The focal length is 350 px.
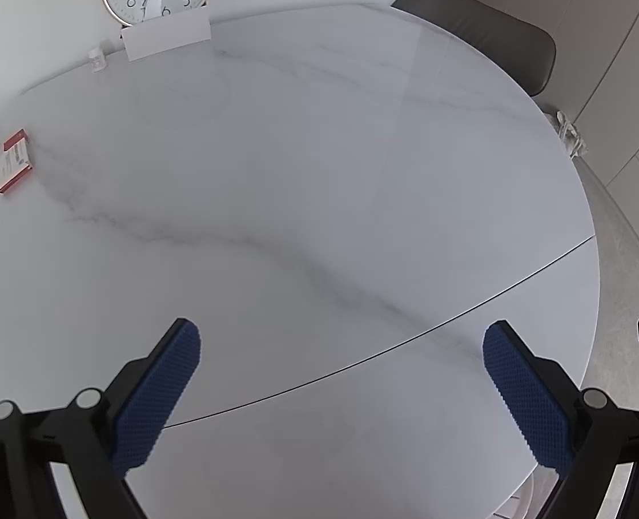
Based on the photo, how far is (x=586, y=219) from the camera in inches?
18.50

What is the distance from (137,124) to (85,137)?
10.8 centimetres

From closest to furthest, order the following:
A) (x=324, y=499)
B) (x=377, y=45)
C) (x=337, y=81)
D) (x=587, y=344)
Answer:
1. (x=324, y=499)
2. (x=587, y=344)
3. (x=337, y=81)
4. (x=377, y=45)

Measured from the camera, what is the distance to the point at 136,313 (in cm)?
37.4

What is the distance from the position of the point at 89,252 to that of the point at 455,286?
1.565 ft

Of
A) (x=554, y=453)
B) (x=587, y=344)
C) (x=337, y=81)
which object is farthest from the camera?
(x=337, y=81)

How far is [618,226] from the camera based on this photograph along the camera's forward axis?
4.586ft

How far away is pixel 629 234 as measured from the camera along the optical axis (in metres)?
1.375

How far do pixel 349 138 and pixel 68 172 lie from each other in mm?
467

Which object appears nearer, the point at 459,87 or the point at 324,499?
the point at 324,499

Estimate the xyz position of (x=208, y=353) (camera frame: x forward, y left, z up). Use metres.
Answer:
(0.362, 0.121, -0.103)

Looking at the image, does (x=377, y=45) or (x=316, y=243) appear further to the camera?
(x=377, y=45)

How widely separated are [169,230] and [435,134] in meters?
0.429

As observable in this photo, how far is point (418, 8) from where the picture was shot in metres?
0.762

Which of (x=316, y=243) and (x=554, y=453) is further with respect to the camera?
(x=316, y=243)

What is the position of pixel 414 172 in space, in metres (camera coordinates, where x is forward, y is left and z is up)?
(0.487, -0.138, 0.125)

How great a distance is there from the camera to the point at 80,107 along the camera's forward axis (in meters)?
0.535

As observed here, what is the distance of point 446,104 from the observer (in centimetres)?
56.7

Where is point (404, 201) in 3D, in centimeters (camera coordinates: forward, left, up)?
(46.2, -11.5, 7.8)

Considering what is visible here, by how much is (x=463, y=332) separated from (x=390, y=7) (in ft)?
2.999

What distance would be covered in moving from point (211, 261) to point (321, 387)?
19.3 centimetres

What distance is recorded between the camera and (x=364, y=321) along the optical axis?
38.6cm

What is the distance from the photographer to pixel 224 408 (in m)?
0.336
